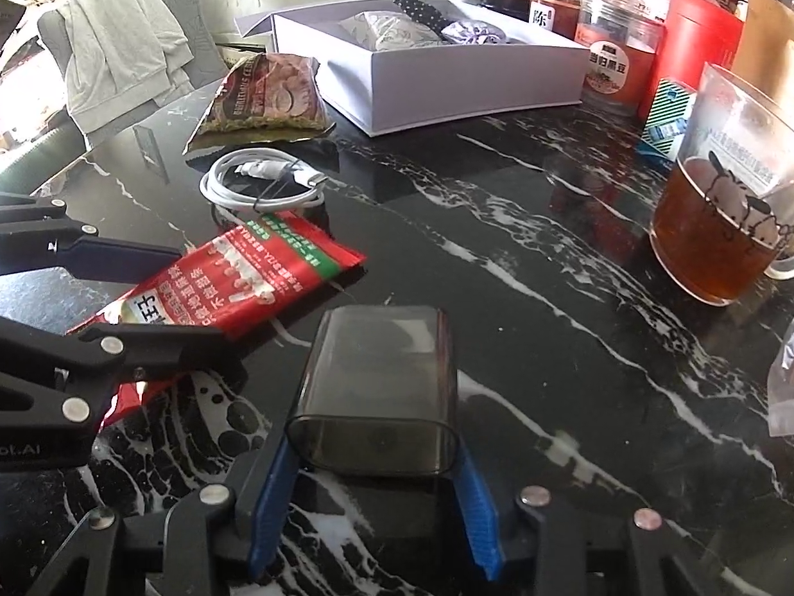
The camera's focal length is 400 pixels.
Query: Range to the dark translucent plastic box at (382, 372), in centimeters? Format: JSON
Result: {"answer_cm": 10.3}
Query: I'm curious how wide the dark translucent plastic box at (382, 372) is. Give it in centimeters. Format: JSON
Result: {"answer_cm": 4.2}
